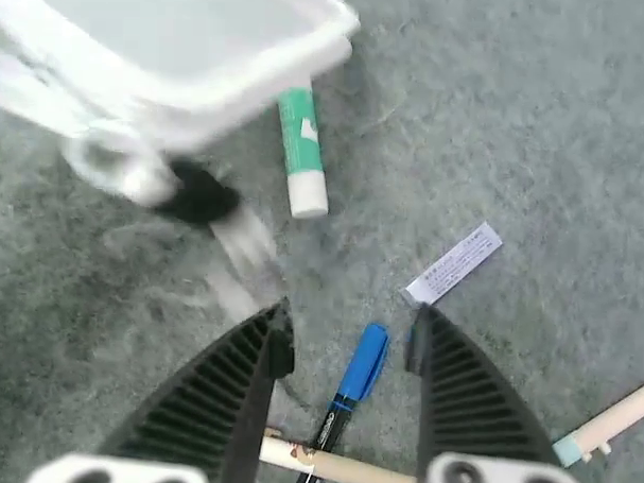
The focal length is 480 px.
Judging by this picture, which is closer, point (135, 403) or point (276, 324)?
point (276, 324)

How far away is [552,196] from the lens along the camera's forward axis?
28.1cm

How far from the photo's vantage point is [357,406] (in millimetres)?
245

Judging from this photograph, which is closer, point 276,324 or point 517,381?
point 276,324

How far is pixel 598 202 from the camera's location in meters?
0.283

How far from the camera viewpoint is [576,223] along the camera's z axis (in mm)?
279

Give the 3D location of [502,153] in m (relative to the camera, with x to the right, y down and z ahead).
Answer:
(0.108, -0.053, 0.284)

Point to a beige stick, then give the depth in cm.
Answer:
[338, 471], 22.0 cm

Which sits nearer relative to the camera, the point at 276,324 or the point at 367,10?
the point at 276,324

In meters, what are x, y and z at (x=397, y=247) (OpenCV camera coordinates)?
(0.042, 0.004, 0.265)

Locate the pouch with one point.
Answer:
(169, 37)

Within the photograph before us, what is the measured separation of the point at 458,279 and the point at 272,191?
114 mm

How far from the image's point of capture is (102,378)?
0.783 feet

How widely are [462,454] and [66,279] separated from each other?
22.7 centimetres

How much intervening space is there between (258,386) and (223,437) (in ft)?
0.068

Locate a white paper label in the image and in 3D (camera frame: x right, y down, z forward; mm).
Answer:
[452,263], at (73, 12, 264)

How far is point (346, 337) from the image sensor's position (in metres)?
0.253

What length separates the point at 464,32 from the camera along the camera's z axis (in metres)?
0.303

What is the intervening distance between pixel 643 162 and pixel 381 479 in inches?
9.63

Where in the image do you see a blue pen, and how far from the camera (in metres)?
[358,373], 0.241 metres

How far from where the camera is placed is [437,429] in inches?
3.43
